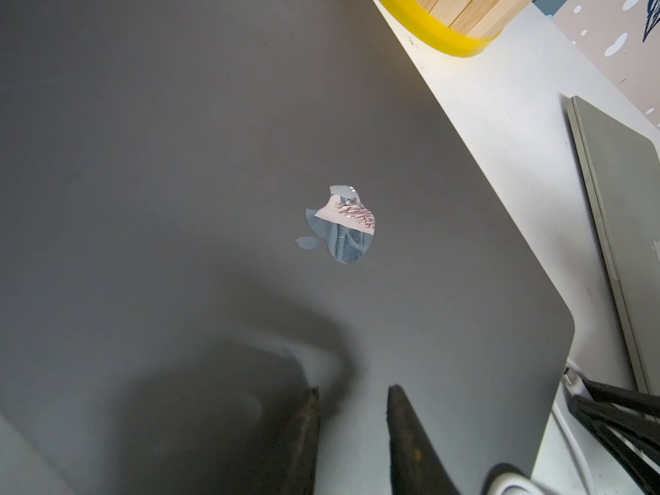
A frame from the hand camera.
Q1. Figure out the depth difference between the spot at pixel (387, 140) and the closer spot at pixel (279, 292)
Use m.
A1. 0.039 m

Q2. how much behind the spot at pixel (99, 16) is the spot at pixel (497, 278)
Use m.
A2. 0.057 m

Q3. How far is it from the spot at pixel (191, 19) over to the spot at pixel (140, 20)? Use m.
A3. 0.018 m

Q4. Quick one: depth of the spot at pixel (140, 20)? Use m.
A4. 0.105 m

